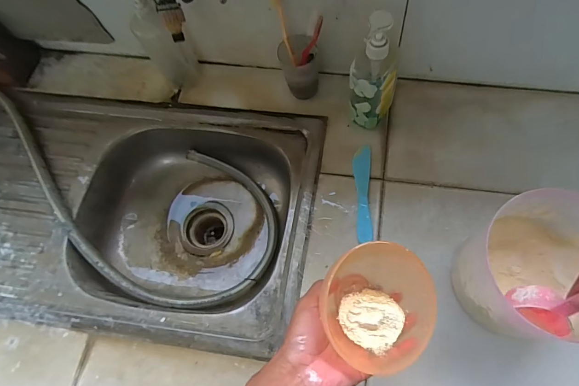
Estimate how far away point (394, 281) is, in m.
0.307
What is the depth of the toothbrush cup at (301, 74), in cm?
58.9
